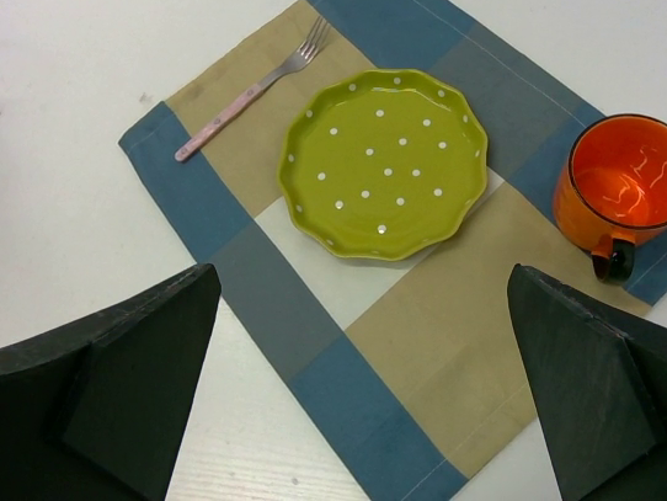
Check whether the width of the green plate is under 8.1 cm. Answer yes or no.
No
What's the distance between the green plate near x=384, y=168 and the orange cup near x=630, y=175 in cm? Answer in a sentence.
The vector from the green plate near x=384, y=168 to the orange cup near x=630, y=175 has a length of 21.1 cm.
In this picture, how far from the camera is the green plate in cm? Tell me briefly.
The scene depth at the green plate is 45.5 cm.
